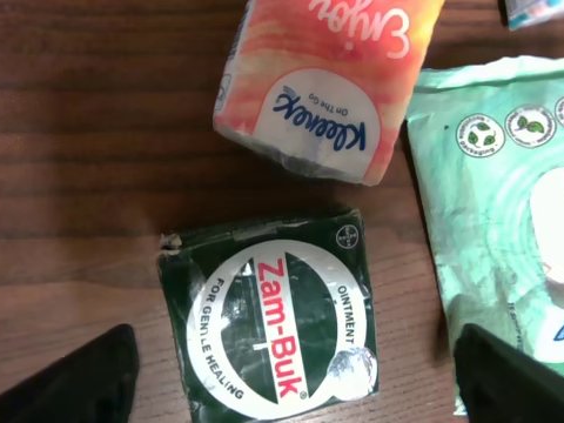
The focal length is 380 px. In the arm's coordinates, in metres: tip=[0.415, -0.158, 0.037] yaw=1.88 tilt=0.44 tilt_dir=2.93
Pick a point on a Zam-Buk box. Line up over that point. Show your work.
Zam-Buk box: pixel (266, 317)
Where the gripper would land: (275, 319)
Gap right in the picture: about -0.003 m
Gap up in the picture: about 0.001 m
Picture right, in the arm's axes = (cos(yaw), sin(yaw)) = (cos(1.88), sin(1.88)) = (-0.304, 0.953)
Picture up, in the arm's axes = (-sin(yaw), cos(yaw)) = (-0.953, -0.304)
Move = gap right * picture right + gap up * picture up = -0.003 * (-0.304, 0.953) + 0.001 * (-0.953, -0.304) = (0.000, -0.003) m
Target = tip + move = (0.415, -0.158) + (0.000, -0.003) = (0.415, -0.161) m
Distance to move = sqrt(0.000^2 + (-0.003)^2) = 0.003 m
Lined up already (within 0.02 m)? 0.003 < 0.02, so yes
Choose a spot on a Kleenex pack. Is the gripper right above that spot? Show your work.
Kleenex pack: pixel (324, 81)
Where the gripper would land: (275, 319)
Gap right in the picture: about 0.012 m
Gap up in the picture: about 0.068 m
Picture right, in the arm's axes = (cos(yaw), sin(yaw)) = (cos(1.88), sin(1.88)) = (-0.304, 0.953)
Picture up, in the arm's axes = (-sin(yaw), cos(yaw)) = (-0.953, -0.304)
Move = gap right * picture right + gap up * picture up = 0.012 * (-0.304, 0.953) + 0.068 * (-0.953, -0.304) = (-0.068, -0.009) m
Target = tip + move = (0.415, -0.158) + (-0.068, -0.009) = (0.347, -0.167) m
Distance to move = sqrt((-0.068)^2 + (-0.009)^2) = 0.069 m
Lined up (within 0.02 m)? 0.069 >= 0.02, so no
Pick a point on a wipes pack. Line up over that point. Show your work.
Wipes pack: pixel (536, 223)
Where the gripper would land: (275, 319)
Gap right in the picture: about 0.076 m
Gap up in the picture: about 0.029 m
Picture right, in the arm's axes = (cos(yaw), sin(yaw)) = (cos(1.88), sin(1.88)) = (-0.304, 0.953)
Picture up, in the arm's axes = (-sin(yaw), cos(yaw)) = (-0.953, -0.304)
Move = gap right * picture right + gap up * picture up = 0.076 * (-0.304, 0.953) + 0.029 * (-0.953, -0.304) = (-0.051, 0.064) m
Target = tip + move = (0.415, -0.158) + (-0.051, 0.064) = (0.364, -0.094) m
Distance to move = sqrt((-0.051)^2 + 0.064^2) = 0.082 m
Lined up already (within 0.02 m)? 0.082 >= 0.02, so no
